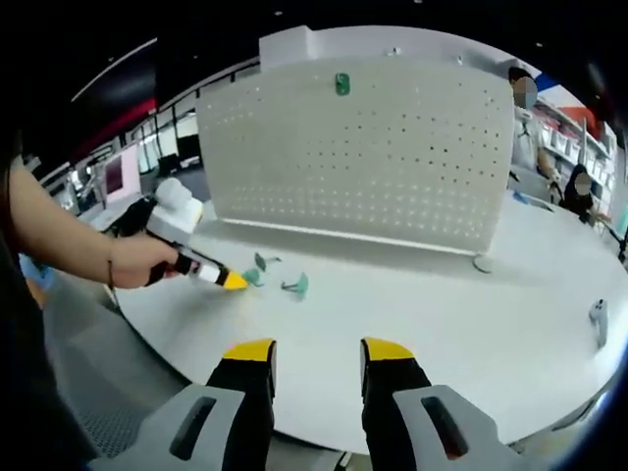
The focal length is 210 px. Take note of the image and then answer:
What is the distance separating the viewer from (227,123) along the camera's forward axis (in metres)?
0.400

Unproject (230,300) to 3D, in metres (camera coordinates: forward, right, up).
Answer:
(0.308, -0.142, -0.094)

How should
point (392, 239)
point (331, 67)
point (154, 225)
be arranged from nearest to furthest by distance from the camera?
1. point (154, 225)
2. point (331, 67)
3. point (392, 239)

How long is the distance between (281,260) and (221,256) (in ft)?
0.464

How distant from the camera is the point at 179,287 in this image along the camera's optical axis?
0.334 m

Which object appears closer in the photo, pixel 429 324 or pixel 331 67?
pixel 429 324

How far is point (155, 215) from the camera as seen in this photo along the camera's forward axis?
20.0 centimetres

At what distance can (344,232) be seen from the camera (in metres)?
0.449

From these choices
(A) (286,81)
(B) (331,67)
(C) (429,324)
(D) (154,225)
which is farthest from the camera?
(A) (286,81)

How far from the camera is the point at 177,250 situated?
0.226m

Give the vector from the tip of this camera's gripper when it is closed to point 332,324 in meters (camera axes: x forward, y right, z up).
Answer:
(0.137, 0.008, -0.054)

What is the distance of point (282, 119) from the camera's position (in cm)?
35.9

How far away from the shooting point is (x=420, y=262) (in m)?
0.360

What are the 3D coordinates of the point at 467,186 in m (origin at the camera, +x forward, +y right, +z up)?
(0.299, 0.275, 0.103)

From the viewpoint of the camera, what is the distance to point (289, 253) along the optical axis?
16.32 inches

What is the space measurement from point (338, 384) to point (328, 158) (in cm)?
36.7

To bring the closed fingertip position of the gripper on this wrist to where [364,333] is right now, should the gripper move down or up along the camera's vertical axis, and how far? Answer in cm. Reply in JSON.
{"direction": "down", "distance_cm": 6.2}

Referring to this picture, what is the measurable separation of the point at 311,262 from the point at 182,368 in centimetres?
28.6

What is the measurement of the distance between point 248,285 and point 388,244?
11.22 inches

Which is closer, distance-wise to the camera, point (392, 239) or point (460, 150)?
point (460, 150)

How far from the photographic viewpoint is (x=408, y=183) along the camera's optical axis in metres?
0.343

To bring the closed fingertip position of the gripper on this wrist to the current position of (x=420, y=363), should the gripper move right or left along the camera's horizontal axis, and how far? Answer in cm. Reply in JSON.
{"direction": "right", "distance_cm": 11.2}

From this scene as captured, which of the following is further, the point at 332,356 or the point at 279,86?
the point at 279,86

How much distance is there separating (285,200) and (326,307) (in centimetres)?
26.8

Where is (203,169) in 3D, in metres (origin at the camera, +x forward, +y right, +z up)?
(2.032, -1.315, 0.853)

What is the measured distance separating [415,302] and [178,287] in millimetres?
424

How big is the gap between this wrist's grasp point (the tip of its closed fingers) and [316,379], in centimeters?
12.1
